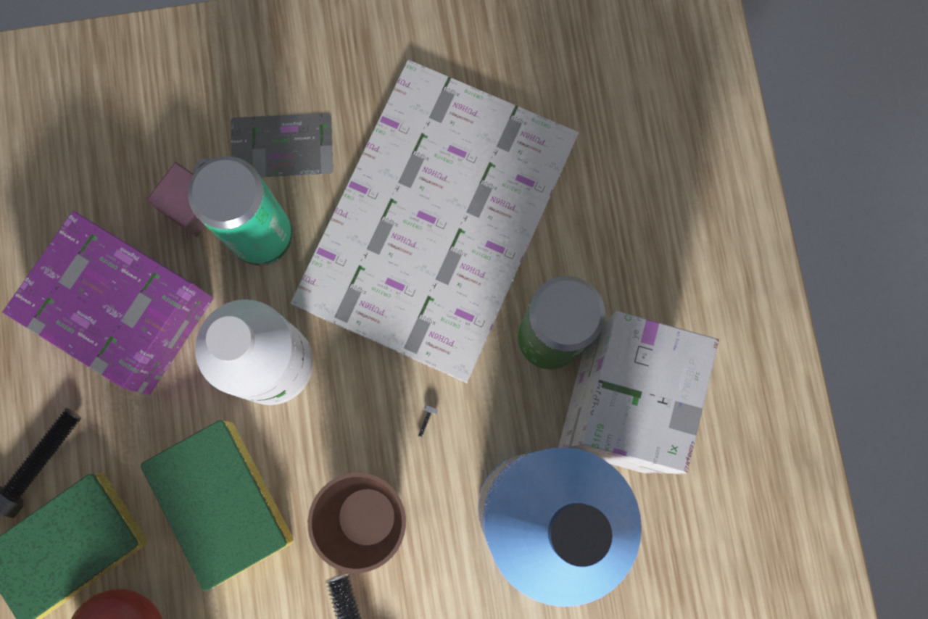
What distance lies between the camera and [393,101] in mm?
820

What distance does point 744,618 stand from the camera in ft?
2.503

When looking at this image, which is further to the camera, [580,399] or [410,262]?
[410,262]

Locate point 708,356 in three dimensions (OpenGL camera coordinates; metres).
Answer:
(0.162, -0.031, -0.639)

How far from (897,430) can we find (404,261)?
1115 mm

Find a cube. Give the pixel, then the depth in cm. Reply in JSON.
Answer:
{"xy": [176, 199], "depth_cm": 77.5}

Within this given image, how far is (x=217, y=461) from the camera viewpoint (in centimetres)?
74.3

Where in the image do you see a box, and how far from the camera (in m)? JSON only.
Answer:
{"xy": [640, 395], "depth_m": 0.635}

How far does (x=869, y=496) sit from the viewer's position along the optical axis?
1561 millimetres

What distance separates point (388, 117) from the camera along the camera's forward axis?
81.8 centimetres

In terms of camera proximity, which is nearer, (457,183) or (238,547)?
(238,547)

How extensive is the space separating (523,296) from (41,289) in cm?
37.7

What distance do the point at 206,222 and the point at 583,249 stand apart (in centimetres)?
31.2

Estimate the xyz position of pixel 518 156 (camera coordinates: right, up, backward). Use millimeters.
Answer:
(45, 129, -813)

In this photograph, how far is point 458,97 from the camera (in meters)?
0.821

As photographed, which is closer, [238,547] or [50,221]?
[238,547]

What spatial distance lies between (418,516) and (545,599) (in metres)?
0.253

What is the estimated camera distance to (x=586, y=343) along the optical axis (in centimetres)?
66.5

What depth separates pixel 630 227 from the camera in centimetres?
81.4
